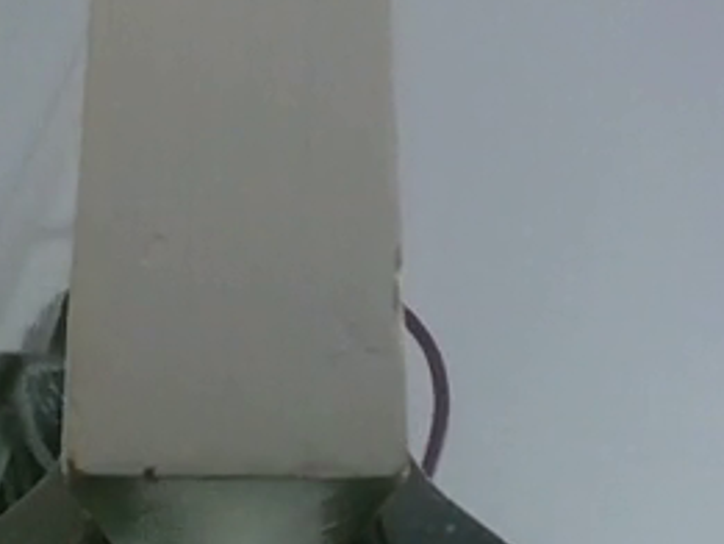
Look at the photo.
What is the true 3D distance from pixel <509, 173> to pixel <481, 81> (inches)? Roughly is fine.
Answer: 2 in
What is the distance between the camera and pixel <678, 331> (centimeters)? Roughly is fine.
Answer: 73 cm
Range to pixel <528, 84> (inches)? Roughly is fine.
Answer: 26 in
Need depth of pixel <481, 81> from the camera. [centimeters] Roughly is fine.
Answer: 66 cm
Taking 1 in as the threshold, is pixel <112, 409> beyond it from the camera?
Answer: Yep
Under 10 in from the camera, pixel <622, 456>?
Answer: Nope
